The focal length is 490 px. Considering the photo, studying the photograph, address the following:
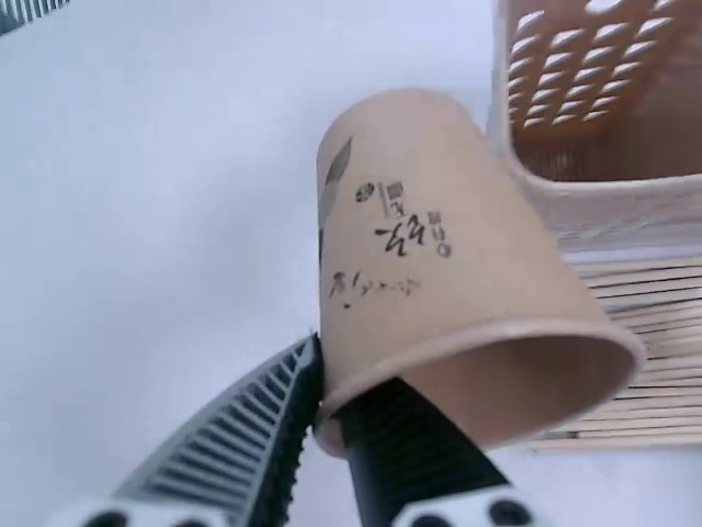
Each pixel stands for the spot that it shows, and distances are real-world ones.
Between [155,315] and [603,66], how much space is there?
0.30 m

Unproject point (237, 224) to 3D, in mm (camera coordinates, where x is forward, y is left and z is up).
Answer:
(336, 78, 27)

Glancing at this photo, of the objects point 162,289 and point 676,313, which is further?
point 162,289

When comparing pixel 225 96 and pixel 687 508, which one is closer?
pixel 687 508

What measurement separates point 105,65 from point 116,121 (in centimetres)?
4.7

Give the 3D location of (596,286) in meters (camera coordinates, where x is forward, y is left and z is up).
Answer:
(0.283, -0.139, -0.012)

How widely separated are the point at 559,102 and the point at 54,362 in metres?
0.37

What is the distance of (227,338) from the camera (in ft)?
1.08

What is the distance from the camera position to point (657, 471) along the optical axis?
26.7 centimetres

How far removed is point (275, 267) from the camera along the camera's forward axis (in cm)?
32.7

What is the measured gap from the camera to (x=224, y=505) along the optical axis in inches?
3.15

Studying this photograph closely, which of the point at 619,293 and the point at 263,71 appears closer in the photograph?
the point at 619,293

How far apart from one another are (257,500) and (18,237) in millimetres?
381

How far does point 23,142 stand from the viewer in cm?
38.4

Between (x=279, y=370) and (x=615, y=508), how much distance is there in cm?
24.6

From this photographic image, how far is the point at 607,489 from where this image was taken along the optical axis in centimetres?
27.1

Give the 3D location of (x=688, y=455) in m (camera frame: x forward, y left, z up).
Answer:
(0.264, -0.180, -0.102)

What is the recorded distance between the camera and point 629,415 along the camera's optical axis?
0.27 m

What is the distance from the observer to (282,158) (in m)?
0.34

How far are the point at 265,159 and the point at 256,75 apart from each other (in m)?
0.06

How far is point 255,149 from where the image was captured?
34.0 cm
